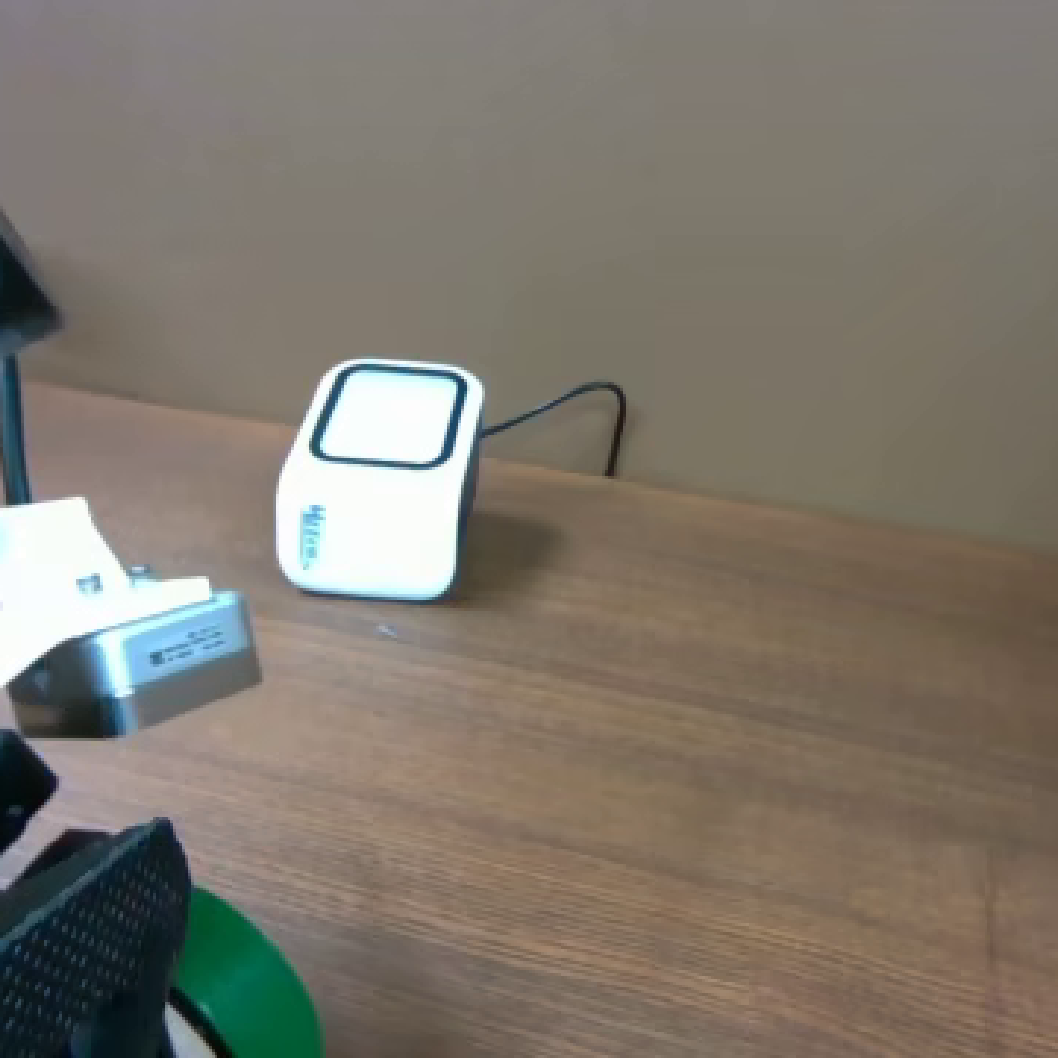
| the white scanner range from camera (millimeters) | 465 |
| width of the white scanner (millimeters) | 95 |
